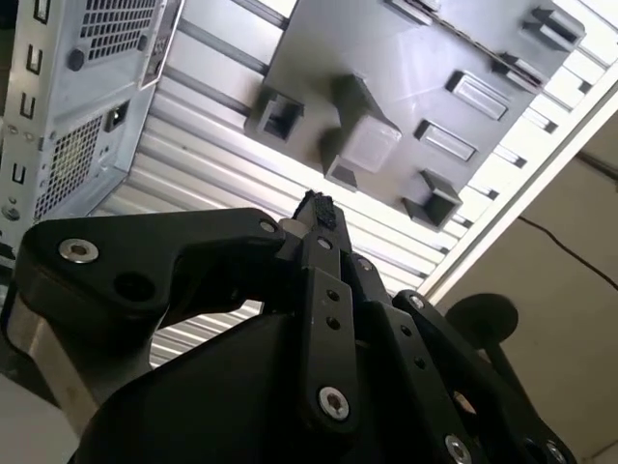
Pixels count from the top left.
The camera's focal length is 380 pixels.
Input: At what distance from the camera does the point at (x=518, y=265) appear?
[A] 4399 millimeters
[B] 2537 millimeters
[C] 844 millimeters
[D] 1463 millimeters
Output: [D]
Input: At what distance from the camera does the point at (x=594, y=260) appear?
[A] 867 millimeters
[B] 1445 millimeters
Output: [B]
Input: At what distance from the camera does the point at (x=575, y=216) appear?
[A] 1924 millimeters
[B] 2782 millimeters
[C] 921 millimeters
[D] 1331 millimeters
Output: [D]
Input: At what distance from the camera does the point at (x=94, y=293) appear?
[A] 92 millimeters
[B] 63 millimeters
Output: [B]
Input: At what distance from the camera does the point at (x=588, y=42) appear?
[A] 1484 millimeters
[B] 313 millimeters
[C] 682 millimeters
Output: [B]
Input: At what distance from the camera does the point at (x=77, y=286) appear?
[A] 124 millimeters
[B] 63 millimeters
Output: [B]
